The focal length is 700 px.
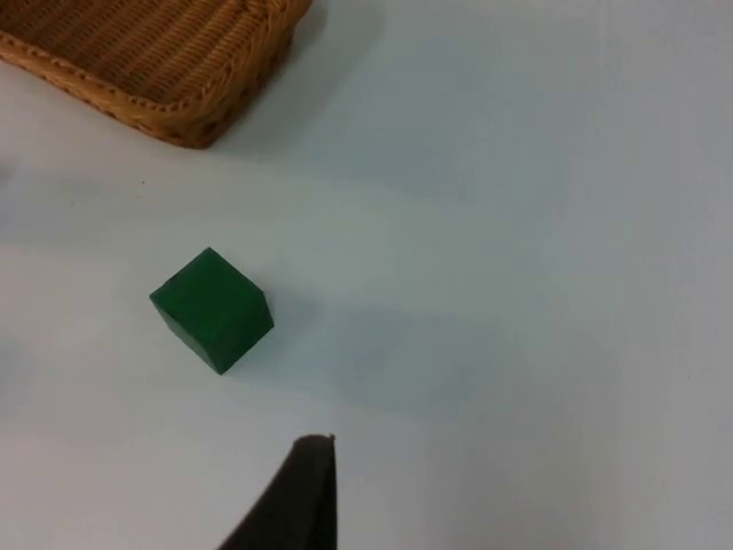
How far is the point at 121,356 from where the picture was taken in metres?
0.46

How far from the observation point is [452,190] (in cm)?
51.5

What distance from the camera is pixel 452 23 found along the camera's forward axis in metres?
0.60

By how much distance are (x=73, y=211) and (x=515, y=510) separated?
369 millimetres

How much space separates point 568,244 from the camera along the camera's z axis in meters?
0.49

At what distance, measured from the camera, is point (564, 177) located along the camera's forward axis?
1.700 feet

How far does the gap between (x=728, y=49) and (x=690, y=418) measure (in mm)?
326

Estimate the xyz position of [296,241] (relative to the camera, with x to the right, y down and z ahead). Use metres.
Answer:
(-0.049, -0.039, 0.498)

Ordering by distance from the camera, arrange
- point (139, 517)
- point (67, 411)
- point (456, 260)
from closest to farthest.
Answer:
point (139, 517) → point (67, 411) → point (456, 260)

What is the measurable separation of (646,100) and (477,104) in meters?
0.13

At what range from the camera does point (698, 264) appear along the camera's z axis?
0.48 metres

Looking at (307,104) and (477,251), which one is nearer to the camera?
(477,251)

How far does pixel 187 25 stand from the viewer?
0.58 meters

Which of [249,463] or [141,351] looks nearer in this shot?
[249,463]

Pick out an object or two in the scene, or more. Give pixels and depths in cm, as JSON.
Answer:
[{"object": "green cube", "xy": [212, 309], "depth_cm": 42.0}, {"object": "basket", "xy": [139, 109], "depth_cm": 47.6}]

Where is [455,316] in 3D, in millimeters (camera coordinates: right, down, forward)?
(60, 14, 467)

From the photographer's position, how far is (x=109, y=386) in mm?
450

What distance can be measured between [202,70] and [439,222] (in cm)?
23.1
